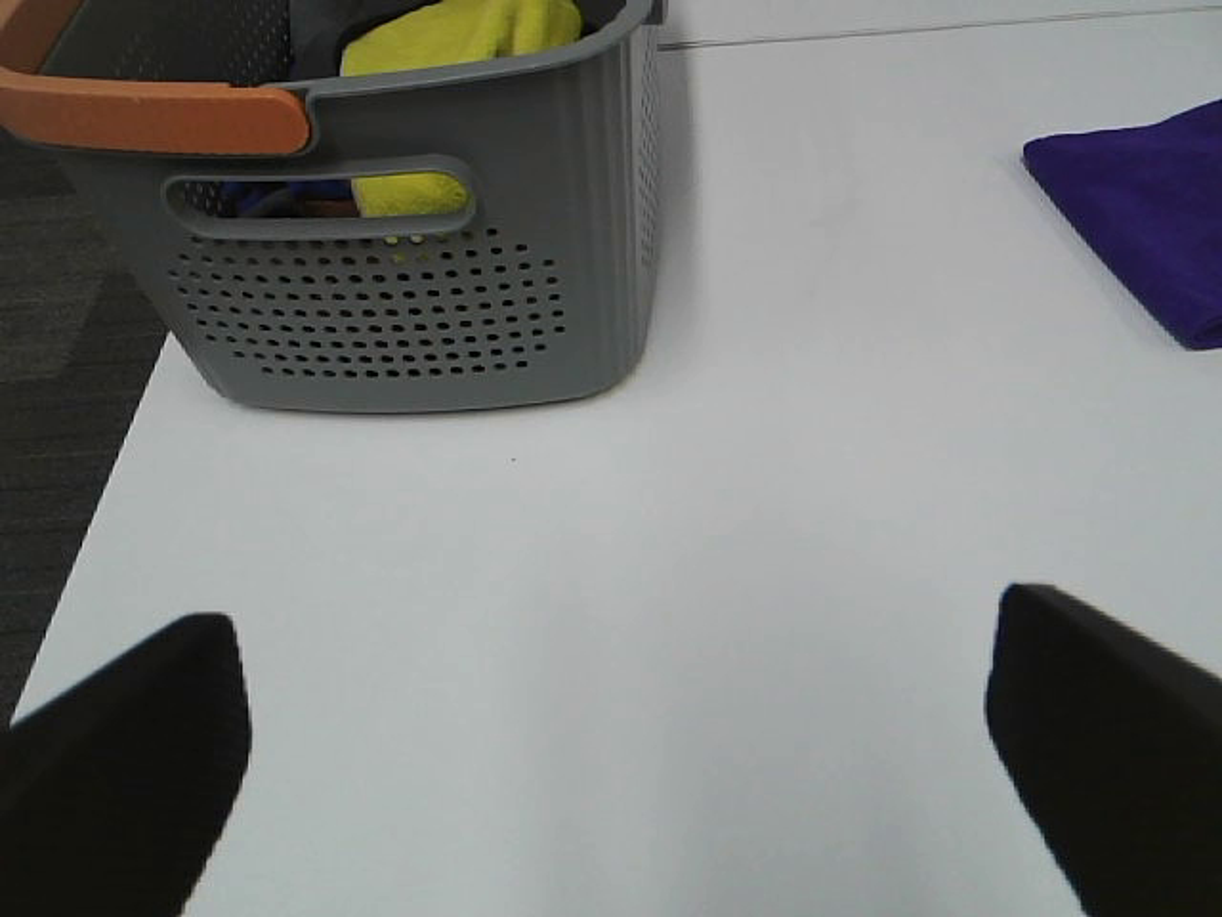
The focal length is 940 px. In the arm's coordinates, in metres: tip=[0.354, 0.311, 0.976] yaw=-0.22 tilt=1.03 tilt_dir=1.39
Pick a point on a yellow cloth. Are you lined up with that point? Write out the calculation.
Yellow cloth: at (459, 46)
Where the gripper would land if lowered vertically: below the picture
Offset right in the picture ≈ -0.075 m
Offset up in the picture ≈ 0.359 m
Picture right, in the arm's axes = (cos(yaw), sin(yaw)) = (cos(-0.22), sin(-0.22)) = (0.976, -0.218)
Picture up, in the arm's axes = (-sin(yaw), cos(yaw)) = (0.218, 0.976)
Move = offset right × picture right + offset up × picture up = -0.075 × (0.976, -0.218) + 0.359 × (0.218, 0.976) = (0.005, 0.367) m
Goal = tip + move = (0.354, 0.311) + (0.005, 0.367) = (0.359, 0.678) m
Length of the move = √(0.005² + 0.367²) = 0.367 m
Lined up (within 0.02 m)? 0.367 ≥ 0.02, so no
